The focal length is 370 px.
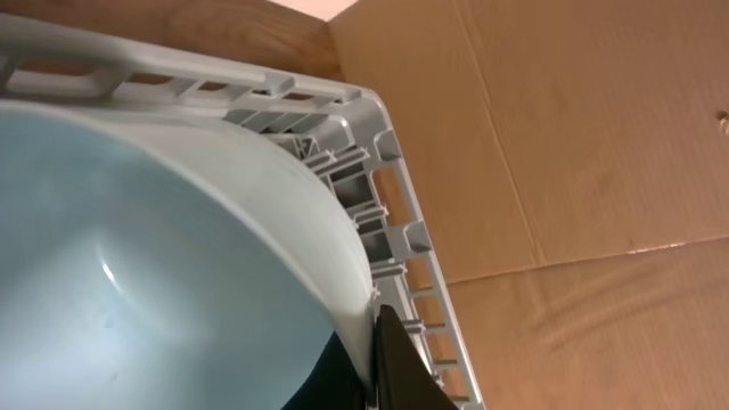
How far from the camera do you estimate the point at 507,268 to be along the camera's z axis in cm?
47.2

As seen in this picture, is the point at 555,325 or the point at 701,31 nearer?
the point at 701,31

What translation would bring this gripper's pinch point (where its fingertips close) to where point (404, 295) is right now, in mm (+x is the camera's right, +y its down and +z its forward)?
(45, 59, 279)

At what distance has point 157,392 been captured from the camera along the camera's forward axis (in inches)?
5.46

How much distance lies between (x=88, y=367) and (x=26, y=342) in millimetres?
20

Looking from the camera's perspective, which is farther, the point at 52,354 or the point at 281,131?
the point at 281,131

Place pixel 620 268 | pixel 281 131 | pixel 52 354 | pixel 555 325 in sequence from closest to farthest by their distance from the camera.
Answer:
pixel 52 354 < pixel 281 131 < pixel 620 268 < pixel 555 325

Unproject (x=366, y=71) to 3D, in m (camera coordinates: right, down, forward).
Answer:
(0.007, -0.184, 0.515)

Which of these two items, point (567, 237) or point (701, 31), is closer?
point (701, 31)

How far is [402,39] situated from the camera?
480mm

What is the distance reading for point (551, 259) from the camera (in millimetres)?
444

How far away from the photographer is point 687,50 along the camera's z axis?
0.348m

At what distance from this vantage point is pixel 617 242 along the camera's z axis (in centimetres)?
40.6

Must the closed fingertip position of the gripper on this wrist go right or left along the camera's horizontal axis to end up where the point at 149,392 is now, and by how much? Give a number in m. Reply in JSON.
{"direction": "left", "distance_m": 0.079}

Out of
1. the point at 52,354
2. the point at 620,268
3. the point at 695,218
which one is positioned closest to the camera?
the point at 52,354

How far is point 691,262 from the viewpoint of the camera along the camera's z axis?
37.9 cm

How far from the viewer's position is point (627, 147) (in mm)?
384

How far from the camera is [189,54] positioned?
0.613 ft

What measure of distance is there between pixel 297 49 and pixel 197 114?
0.257 m

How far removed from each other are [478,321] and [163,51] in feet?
1.573

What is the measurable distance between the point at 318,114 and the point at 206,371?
24.5 cm

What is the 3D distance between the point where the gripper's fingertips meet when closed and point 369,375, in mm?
28

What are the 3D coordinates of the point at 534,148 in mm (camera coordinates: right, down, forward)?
(202, -63, 429)

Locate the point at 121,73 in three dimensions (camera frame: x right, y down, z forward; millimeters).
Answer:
(-111, -60, 170)

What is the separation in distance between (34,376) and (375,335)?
122mm

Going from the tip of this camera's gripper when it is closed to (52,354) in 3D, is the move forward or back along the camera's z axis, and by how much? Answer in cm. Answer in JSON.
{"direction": "forward", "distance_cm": 2.9}

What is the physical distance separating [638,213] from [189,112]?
0.440 m
